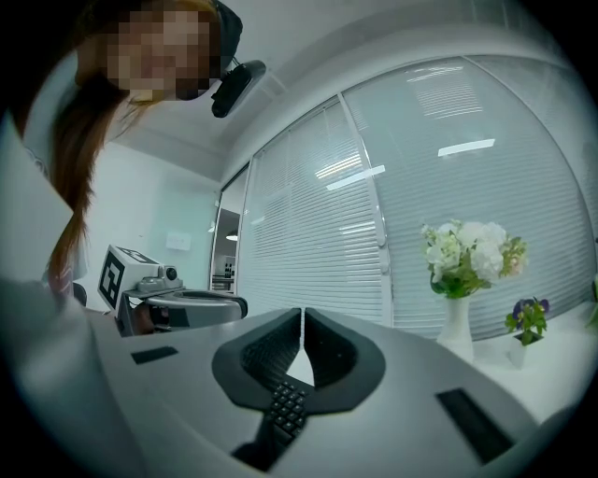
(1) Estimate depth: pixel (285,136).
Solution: 117.6 cm
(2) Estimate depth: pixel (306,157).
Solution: 91.4 cm
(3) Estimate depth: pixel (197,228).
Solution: 171.9 cm
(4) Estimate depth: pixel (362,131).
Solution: 66.0 cm
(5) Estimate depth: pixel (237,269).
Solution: 115.9 cm
